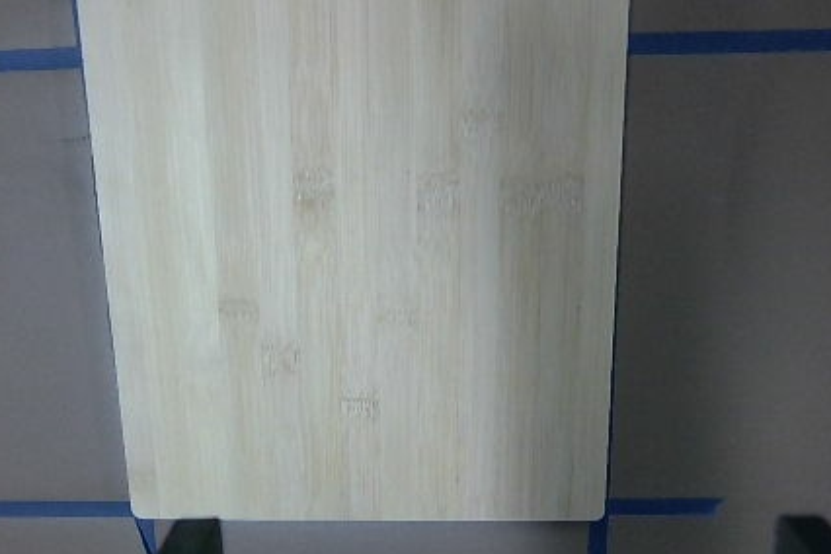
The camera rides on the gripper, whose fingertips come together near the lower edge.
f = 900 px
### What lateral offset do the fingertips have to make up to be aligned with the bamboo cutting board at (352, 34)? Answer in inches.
left by 1.7 inches

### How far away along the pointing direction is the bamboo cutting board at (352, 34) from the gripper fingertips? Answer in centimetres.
24.4 centimetres

